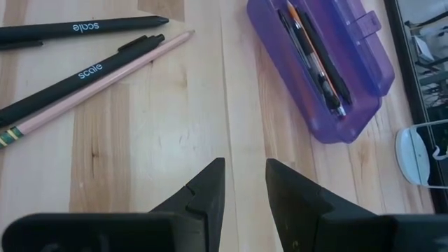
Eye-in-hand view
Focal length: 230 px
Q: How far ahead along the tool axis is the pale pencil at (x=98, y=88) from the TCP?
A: Still 7.7 cm.
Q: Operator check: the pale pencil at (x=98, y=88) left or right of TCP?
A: It's left for the pale pencil at (x=98, y=88).
